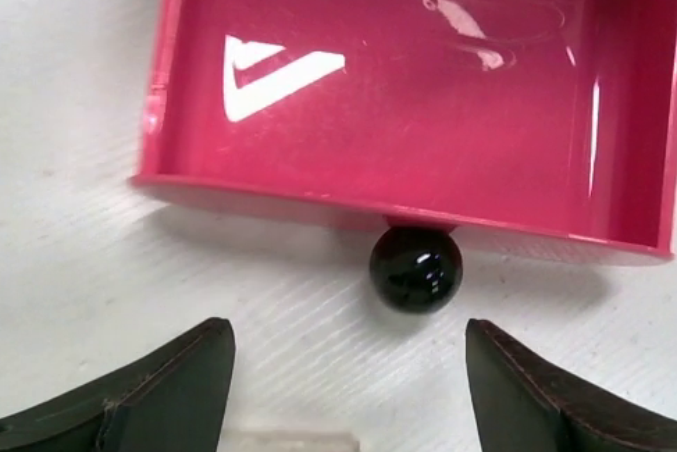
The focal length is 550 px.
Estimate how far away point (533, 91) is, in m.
0.210
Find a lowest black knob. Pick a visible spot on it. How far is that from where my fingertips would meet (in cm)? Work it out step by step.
Where the fingertips would meet: at (348, 330), depth ≈ 14.9 cm
Lowest black knob: at (416, 270), depth ≈ 16.7 cm
Ahead = object depth − fingertip depth = 16.7 − 14.9 = 1.8 cm
Right of the fingertips ≈ 2.0 cm
Down from the fingertips ≈ -1.6 cm
Total distance = √(ahead² + right² + down²) = √(1.8² + 2.0² + (-1.6)²) = 3.1 cm
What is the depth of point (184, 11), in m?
0.157
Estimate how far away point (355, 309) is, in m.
0.194
